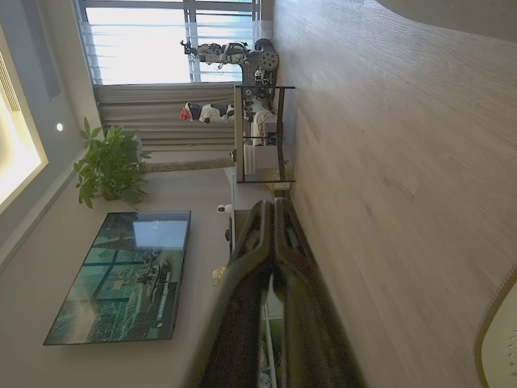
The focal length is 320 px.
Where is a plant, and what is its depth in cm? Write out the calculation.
Location: (111, 169)
Opposite edges: (77, 161), (143, 167)
Span in pixels = √((143 − 77)² + (167 − 161)²) = 66 px
Actual span ≈ 76.6 cm
Distance from the camera = focal length × actual span ÷ span in pixels = 320 × 76.6 ÷ 66 = 371.4 cm
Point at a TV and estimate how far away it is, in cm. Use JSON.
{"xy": [120, 305], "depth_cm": 241.9}
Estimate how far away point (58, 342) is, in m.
2.193
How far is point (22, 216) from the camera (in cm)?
312.0
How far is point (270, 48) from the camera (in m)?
3.564
